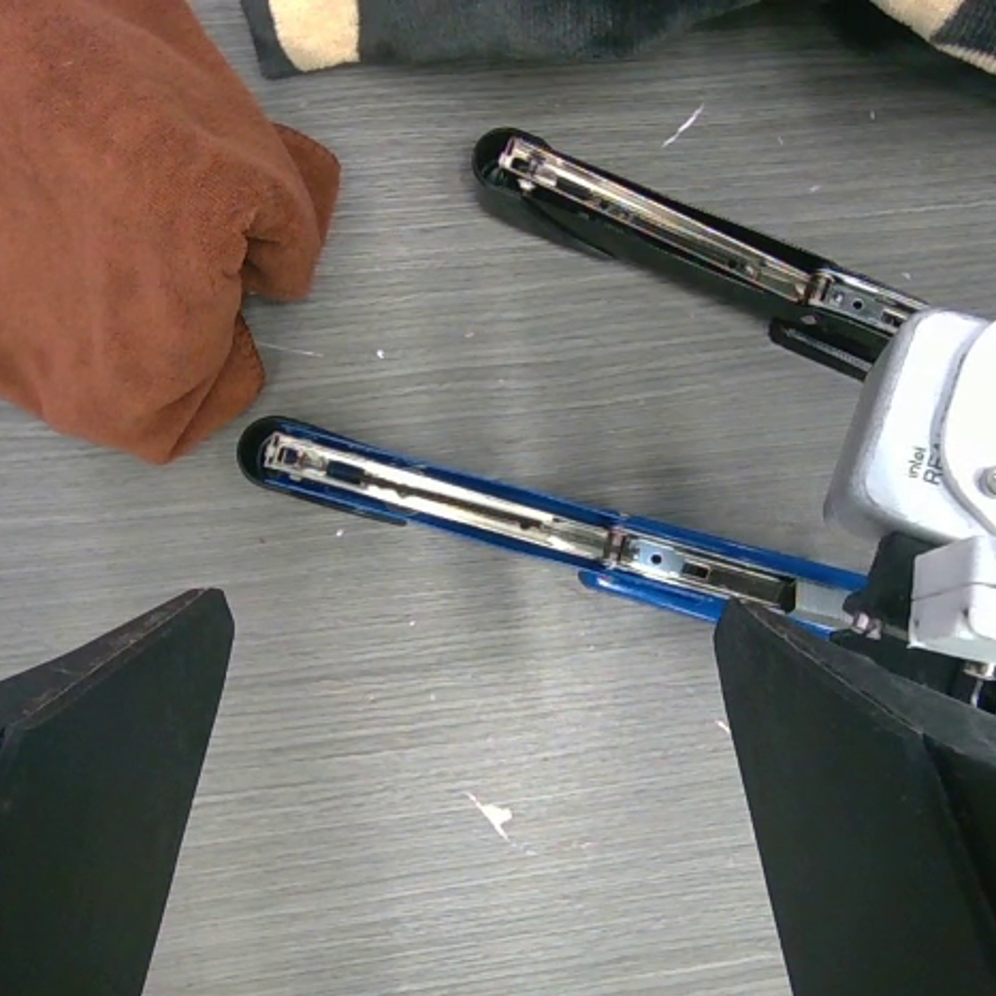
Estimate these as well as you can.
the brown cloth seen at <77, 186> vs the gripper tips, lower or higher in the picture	higher
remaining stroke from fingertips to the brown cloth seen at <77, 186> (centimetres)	15.3
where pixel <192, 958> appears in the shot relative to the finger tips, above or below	below
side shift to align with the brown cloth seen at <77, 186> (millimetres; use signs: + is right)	-120
